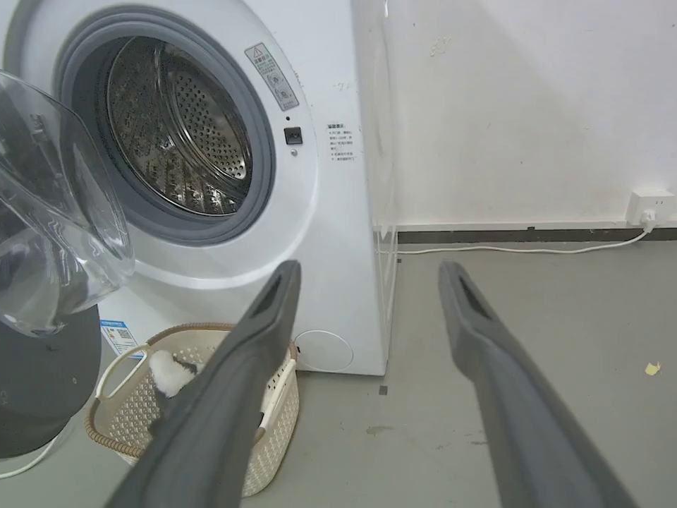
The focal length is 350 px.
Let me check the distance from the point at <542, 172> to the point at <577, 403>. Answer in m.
Approx. 0.597 m.
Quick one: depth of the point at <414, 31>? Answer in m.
Approx. 0.799 m.
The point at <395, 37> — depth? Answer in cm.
Approx. 81.5 cm.
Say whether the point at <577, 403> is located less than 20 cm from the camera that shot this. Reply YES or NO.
NO.
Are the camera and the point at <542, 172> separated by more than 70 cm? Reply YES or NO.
YES.
